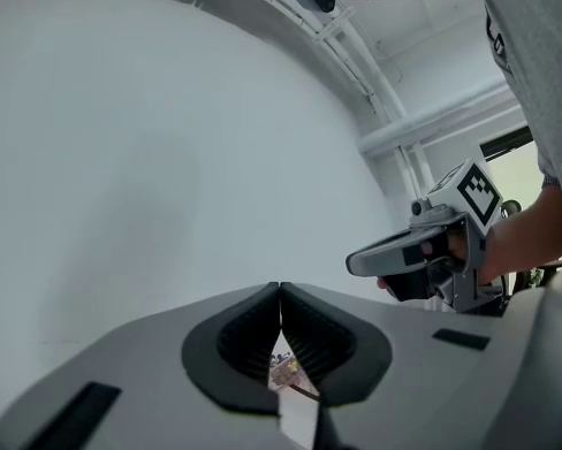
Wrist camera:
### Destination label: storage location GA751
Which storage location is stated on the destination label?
Storage location GA751

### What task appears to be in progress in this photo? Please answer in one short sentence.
A person appears to be operating a hand-held gripper device, although the exact purpose is unclear.

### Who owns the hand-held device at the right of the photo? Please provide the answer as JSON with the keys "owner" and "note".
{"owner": null, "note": "The owner cannot be determined from the photo."}

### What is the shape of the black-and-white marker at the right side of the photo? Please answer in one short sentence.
The marker is square, and it appears tilted like a diamond.

### Kindly provide the distance between the plain pale wall at (138, 138) and the point at (352, 43). Measure in feet.
Looks like 6.4 ft.

### Roughly how far is the point at (258, 269) from the point at (370, 169) in the actual scene? Measure in feet.
That's roughly 4.8 ft.

